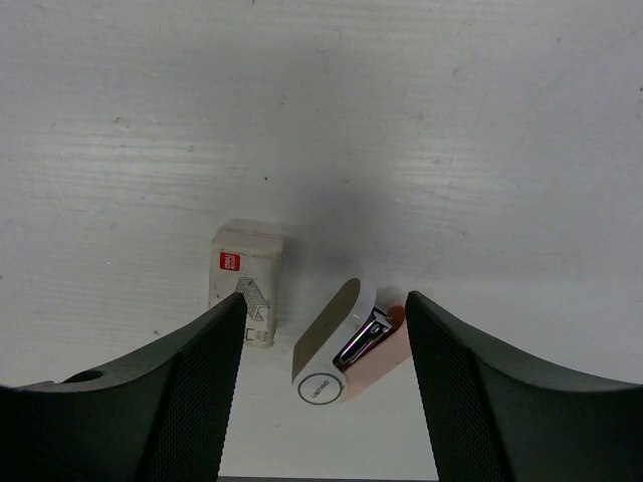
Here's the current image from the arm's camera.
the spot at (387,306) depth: 20 centimeters.
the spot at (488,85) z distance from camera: 15 centimeters.
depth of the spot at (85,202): 17 centimeters.
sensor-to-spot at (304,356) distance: 18 centimeters.
